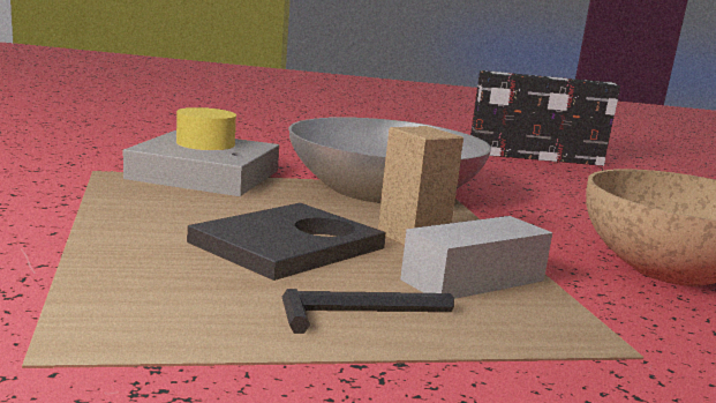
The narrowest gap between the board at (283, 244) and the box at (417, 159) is 0.015 metres.
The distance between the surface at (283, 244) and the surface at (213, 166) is 0.142 metres.
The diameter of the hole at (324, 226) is 0.036 metres.
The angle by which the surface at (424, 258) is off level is 90 deg.
